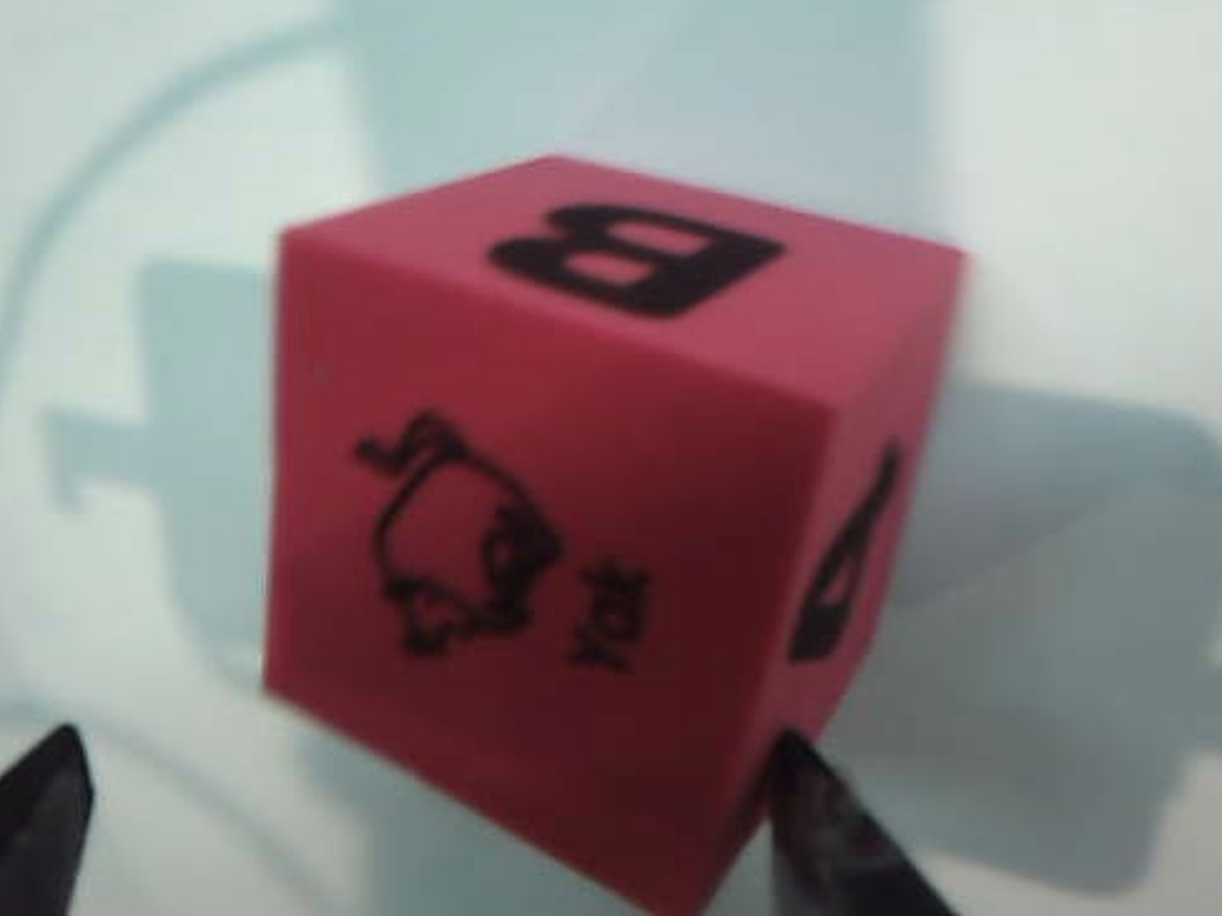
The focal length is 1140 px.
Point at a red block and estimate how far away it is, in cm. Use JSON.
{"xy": [600, 420], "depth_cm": 8.6}
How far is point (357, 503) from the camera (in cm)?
10.0
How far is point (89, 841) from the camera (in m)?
0.223
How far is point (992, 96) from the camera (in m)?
0.118
